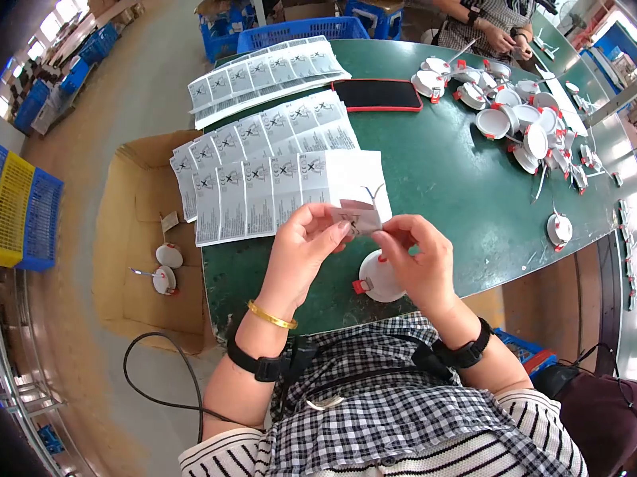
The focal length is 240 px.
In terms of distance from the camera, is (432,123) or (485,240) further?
(432,123)

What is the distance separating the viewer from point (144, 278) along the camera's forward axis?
52.2cm

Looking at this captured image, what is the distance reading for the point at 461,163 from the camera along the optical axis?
37.2 centimetres

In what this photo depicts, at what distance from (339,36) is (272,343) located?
1.506m

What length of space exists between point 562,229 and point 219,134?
675 millimetres

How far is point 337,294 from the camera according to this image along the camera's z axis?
0.337 metres

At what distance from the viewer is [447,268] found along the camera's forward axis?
0.227 meters

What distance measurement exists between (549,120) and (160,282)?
3.202ft

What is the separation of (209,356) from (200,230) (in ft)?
0.744

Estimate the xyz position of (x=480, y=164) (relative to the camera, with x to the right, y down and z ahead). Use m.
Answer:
(0.302, -0.142, 0.372)

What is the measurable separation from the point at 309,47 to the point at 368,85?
450mm

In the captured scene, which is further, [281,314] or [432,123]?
[432,123]

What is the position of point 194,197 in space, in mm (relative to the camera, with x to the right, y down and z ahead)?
(-202, -65, 355)

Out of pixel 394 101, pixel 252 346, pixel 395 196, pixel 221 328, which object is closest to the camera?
pixel 252 346

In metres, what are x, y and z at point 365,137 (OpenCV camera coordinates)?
(0.076, -0.167, 0.375)

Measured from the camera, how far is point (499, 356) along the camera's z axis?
0.729ft

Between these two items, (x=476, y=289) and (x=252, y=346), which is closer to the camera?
(x=252, y=346)

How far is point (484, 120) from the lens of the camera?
364 millimetres

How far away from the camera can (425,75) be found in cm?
37.6

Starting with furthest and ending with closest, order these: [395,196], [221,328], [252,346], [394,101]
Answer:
[394,101]
[395,196]
[221,328]
[252,346]

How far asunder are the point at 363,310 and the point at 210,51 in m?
1.966

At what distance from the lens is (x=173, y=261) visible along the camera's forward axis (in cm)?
51.1

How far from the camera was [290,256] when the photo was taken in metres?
0.258
